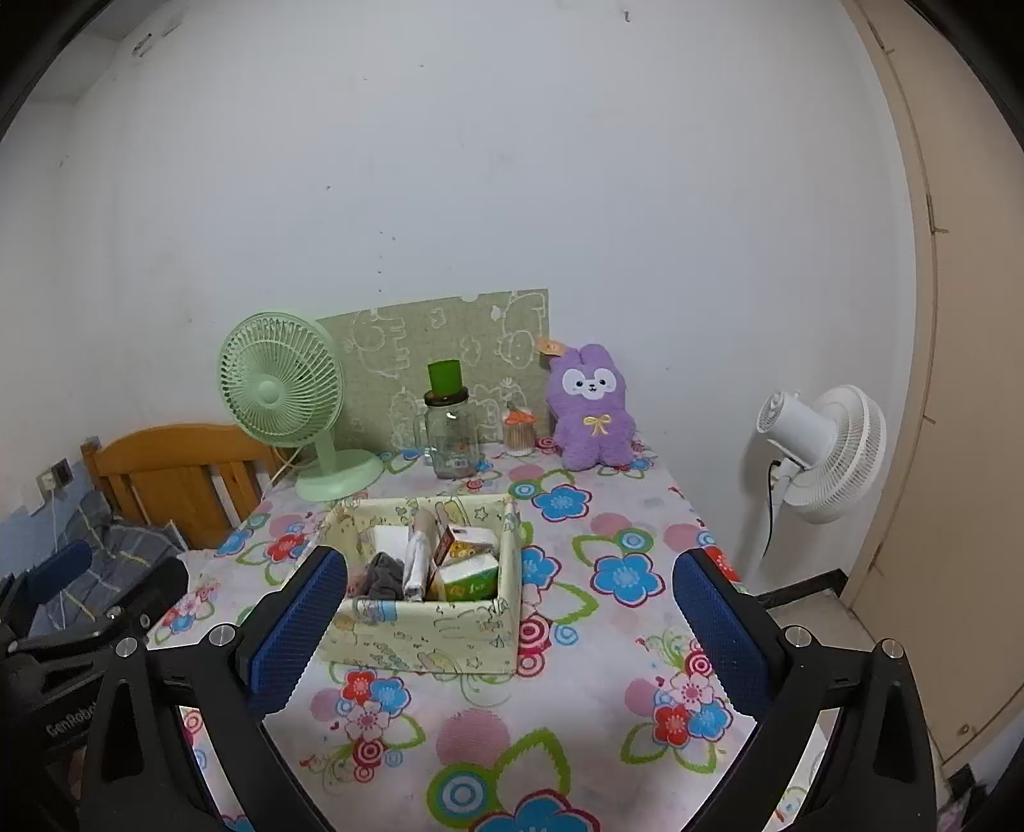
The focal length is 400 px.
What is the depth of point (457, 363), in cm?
59.9
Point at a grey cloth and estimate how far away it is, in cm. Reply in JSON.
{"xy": [382, 585], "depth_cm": 32.2}
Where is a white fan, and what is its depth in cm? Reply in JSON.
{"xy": [833, 440], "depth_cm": 55.9}
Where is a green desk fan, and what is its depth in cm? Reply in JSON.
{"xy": [279, 368], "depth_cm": 48.2}
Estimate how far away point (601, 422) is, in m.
0.616
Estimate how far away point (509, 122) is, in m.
0.541
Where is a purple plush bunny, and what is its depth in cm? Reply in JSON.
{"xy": [595, 429], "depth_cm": 61.4}
